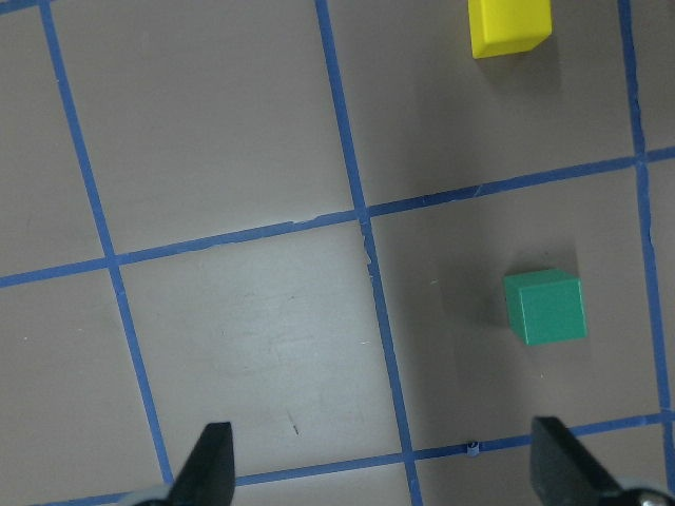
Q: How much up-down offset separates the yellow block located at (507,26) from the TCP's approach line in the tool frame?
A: up: 0.202 meters
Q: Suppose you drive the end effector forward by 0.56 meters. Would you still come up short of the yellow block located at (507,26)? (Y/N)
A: N
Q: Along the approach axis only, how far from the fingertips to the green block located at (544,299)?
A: 0.232 meters
